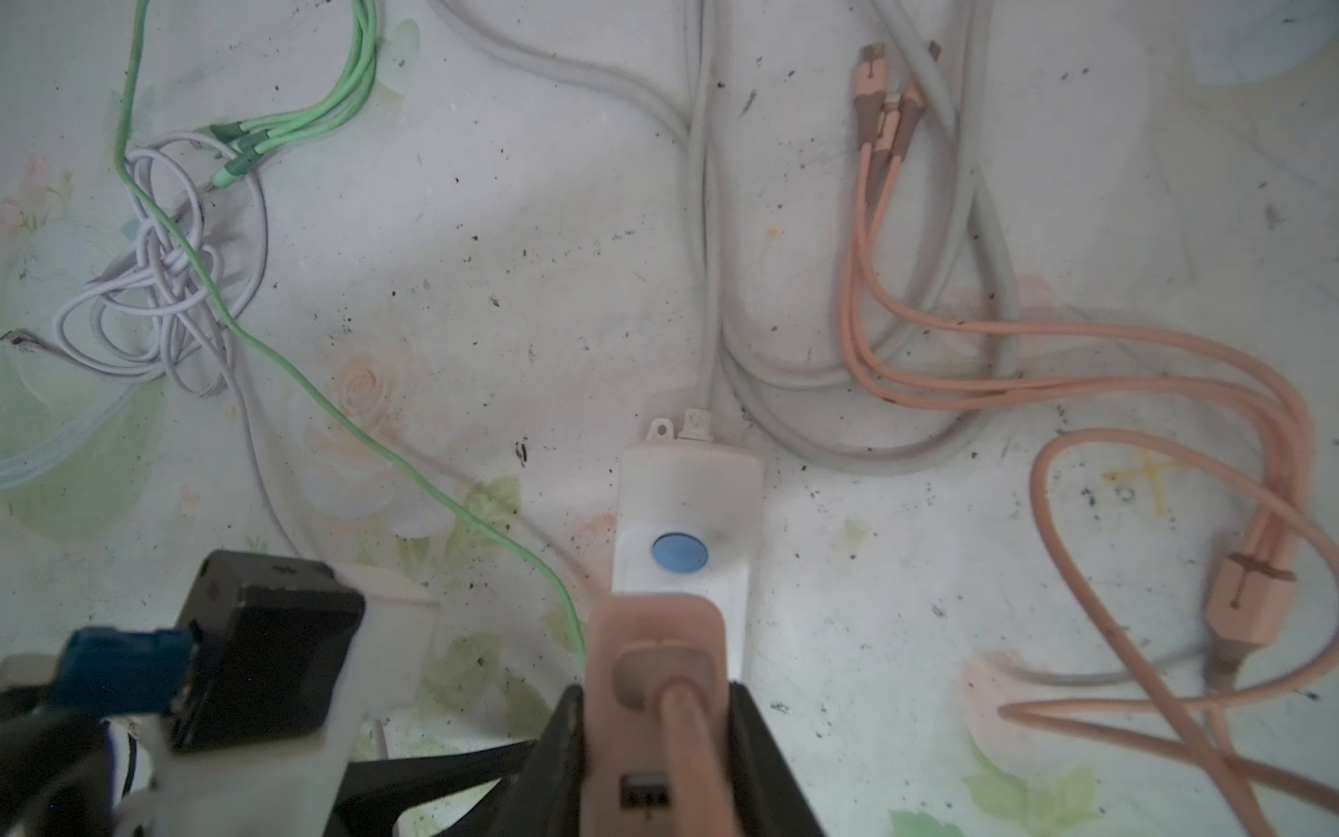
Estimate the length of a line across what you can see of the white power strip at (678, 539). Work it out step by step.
True size ≈ 5.2 cm
Edge pixels: (614, 536), (760, 545)
Size in the image = √((760 − 614)² + (545 − 536)²) = 146 px
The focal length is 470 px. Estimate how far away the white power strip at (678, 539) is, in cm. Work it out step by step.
Distance = focal length × true size / size in the image = 470 × 5.2 / 146 = 16.7 cm
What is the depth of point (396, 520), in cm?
23.4
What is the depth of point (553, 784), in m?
0.068
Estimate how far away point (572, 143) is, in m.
0.209
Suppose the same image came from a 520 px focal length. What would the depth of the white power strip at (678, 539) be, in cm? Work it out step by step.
Distance = focal length × true size / size in the image = 520 × 5.2 / 146 = 18.5 cm
